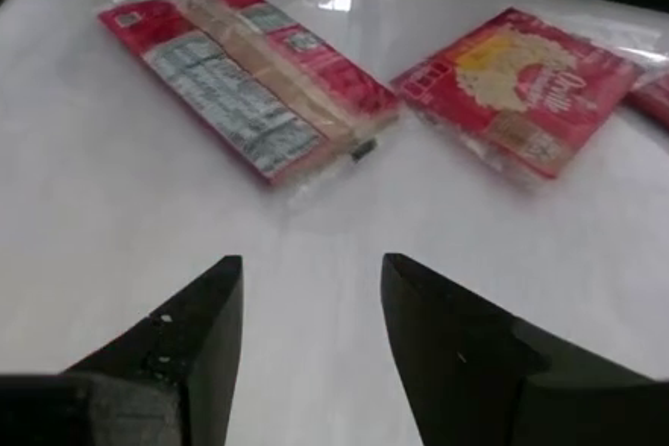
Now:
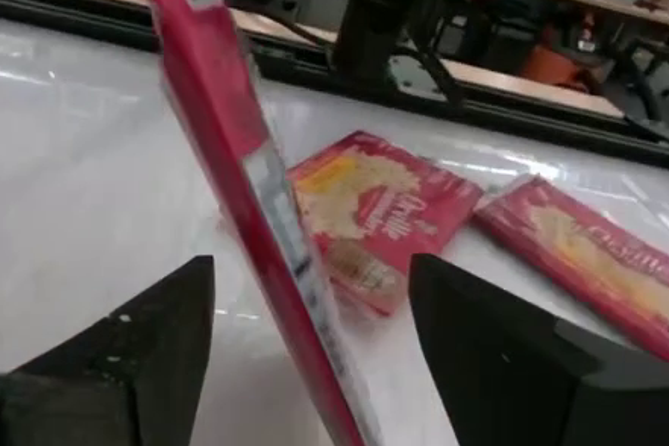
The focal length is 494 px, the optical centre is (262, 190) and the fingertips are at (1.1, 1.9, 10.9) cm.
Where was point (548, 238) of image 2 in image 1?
out of view
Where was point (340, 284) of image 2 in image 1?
[507, 149]
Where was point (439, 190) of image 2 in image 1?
[597, 68]
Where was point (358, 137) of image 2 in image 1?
[511, 15]
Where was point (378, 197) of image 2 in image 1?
[536, 74]
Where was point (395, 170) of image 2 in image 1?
[550, 48]
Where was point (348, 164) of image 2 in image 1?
[503, 42]
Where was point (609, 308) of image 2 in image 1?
out of view
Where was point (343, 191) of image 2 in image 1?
[502, 68]
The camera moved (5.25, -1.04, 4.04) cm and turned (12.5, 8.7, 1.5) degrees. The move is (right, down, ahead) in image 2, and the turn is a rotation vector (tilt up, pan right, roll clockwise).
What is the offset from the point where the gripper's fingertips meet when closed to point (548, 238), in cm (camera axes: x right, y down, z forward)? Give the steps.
In image 1: out of view, so can't triangulate
Depth by eye ≈ 31.1 cm
Right of the camera ≈ 18.2 cm
Down from the camera ≈ 3.1 cm
Offset = (right, down, depth) - fingertips = (18.2, 3.1, 31.1) - (1.1, 1.9, 10.9) = (17.1, 1.2, 20.2) cm
Is that point where the fingertips would close? no
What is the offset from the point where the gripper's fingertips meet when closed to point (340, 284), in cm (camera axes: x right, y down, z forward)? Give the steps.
In image 1: (507, 149)
Lens distortion: small
Corrected for the turn = (507, 149) rotated by (-12.5, -8.7, -1.5) degrees = (420, 252)
Parallax in x = 420 - 340 = 80 px
Pixels from centre = 420 - 262 = 158 px
Depth = (focal length × move right - pixels from centre × move ahead) / parallax = (494 × 5.25 - 158 × 4.04) / 80 = (2593.5 - 638.32) / 80 = 1955.18 / 80 = 24.4 cm
Right of the camera = (x - centre x) × depth / focal length = (340 - 262) × 24.4 / 494 = 3.9 cm
Down from the camera = (y - centre y) × depth / focal length = (284 - 190) × 24.4 / 494 = 4.6 cm
Offset = (right, down, depth) - fingertips = (3.9, 4.6, 24.4) - (1.1, 1.9, 10.9) = (2.8, 2.7, 13.5) cm
Is that point where the fingertips would close? no
